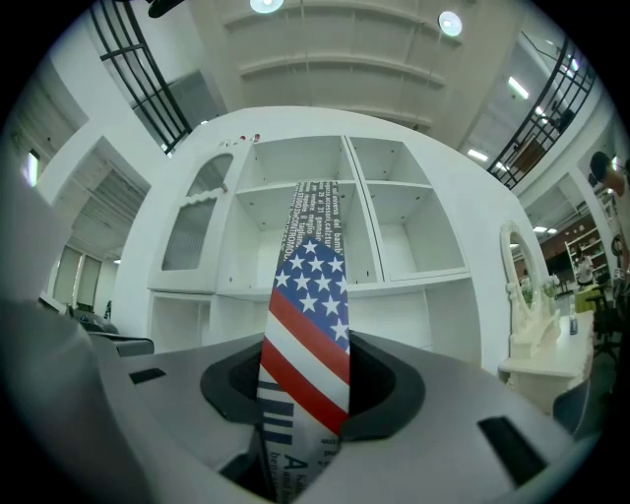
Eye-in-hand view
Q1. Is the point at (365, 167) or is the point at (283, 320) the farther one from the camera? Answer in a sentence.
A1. The point at (365, 167) is further.

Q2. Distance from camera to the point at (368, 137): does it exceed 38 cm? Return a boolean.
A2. True

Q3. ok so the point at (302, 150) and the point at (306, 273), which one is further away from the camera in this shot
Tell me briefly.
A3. Looks like the point at (302, 150).

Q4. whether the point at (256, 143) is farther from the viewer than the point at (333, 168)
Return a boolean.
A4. False

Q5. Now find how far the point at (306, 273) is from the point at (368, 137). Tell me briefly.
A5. Just about 73.2 cm.

